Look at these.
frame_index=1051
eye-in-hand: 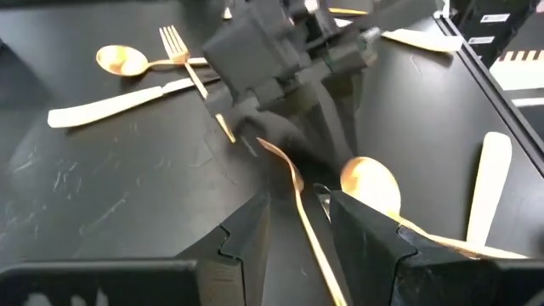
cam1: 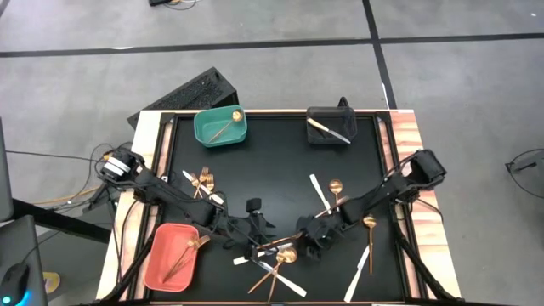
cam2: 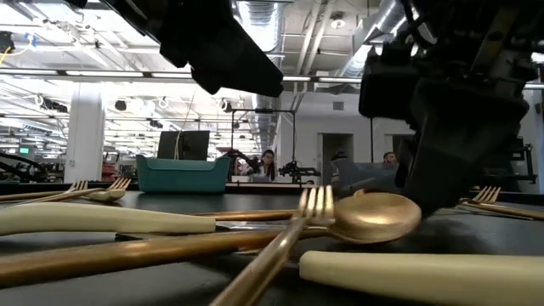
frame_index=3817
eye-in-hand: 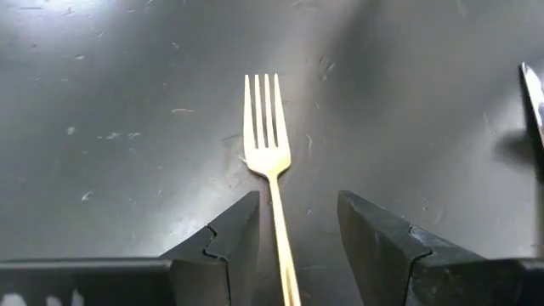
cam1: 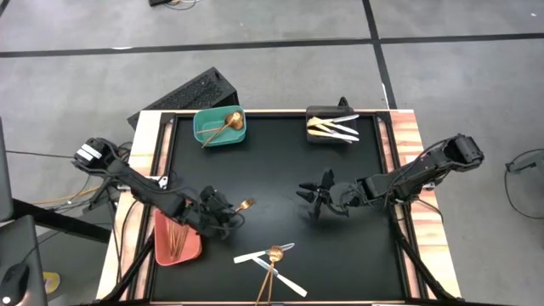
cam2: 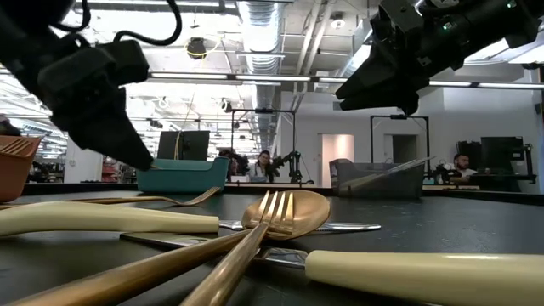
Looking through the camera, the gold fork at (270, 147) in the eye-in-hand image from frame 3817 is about 16.9 cm away.
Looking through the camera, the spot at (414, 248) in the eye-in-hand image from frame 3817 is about 6.2 cm away.
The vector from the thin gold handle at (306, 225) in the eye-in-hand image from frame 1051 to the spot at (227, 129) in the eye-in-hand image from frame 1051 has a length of 12.1 cm.
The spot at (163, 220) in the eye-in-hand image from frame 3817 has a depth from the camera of 14.6 cm.
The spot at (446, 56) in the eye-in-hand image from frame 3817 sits 22.6 cm from the camera.
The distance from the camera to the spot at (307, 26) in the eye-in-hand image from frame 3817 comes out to 22.3 cm.
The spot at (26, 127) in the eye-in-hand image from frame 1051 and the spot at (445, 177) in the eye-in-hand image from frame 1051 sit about 41.1 cm from each other.
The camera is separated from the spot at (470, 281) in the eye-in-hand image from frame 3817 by 4.4 cm.
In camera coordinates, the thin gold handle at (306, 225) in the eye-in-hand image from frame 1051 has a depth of 21.1 cm.
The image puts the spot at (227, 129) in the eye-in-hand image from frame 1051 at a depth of 27.1 cm.
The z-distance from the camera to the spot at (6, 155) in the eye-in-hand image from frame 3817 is 15.1 cm.
